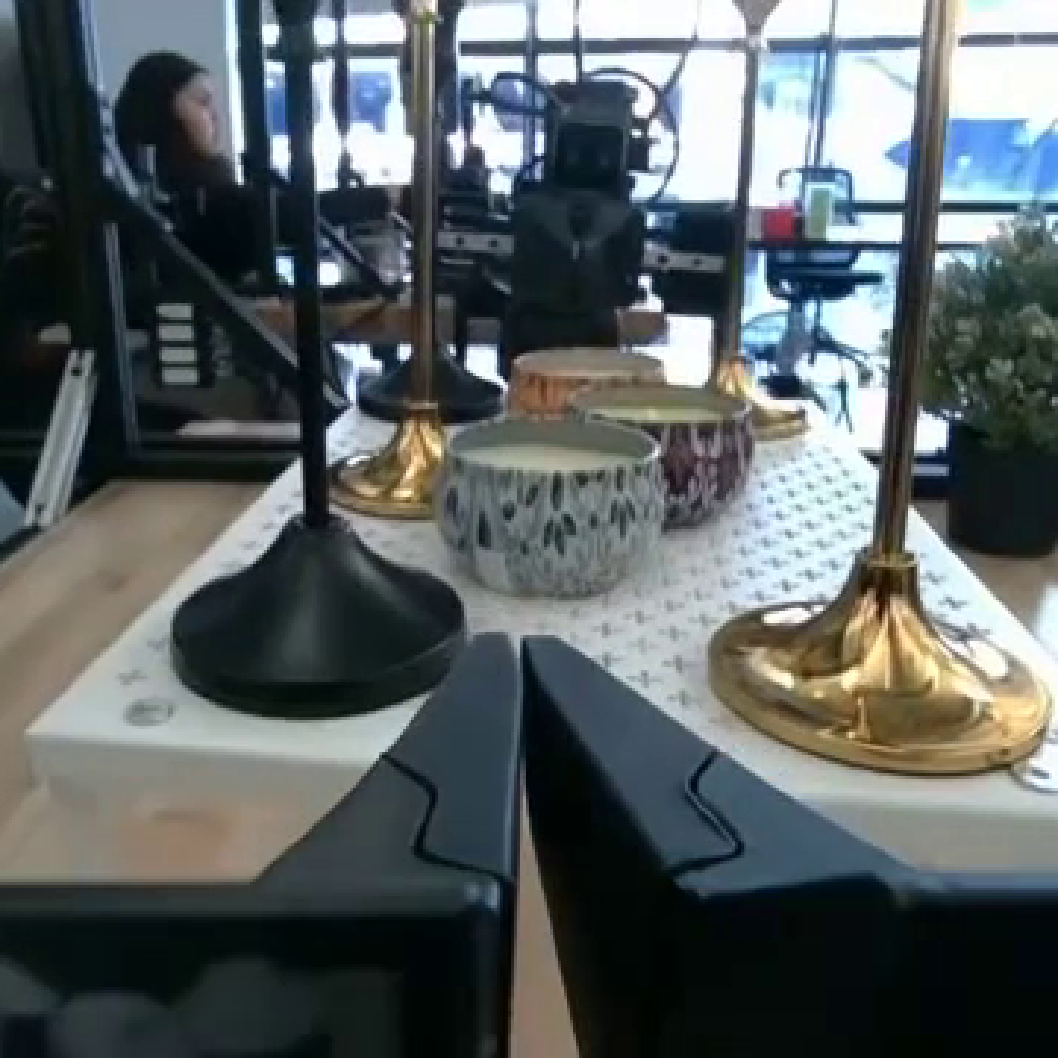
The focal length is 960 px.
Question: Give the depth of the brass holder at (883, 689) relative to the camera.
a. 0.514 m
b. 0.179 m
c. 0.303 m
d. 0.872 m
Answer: b

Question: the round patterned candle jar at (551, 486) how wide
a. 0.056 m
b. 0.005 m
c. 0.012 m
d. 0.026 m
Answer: a

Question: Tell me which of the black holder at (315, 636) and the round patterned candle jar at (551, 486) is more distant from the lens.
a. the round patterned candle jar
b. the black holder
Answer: a

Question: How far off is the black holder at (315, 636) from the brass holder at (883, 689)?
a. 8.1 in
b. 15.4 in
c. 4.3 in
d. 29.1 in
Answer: c

